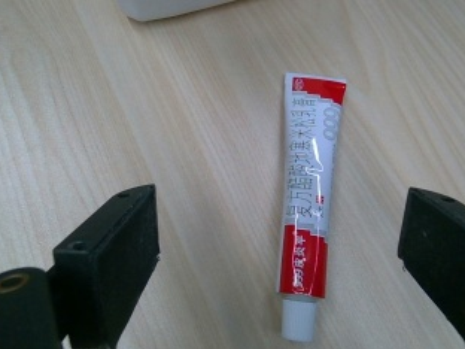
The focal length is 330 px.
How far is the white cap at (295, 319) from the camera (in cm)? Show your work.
Physical size ≈ 1.4 cm
Opposite edges: (282, 319), (315, 319)
Apparent size = 315 − 282 = 33 px
Distance = focal length × physical size ÷ apparent size = 330 × 1.4 ÷ 33 = 14.0 cm
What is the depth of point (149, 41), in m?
0.18
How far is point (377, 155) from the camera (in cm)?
18.1
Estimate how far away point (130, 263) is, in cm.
7.7
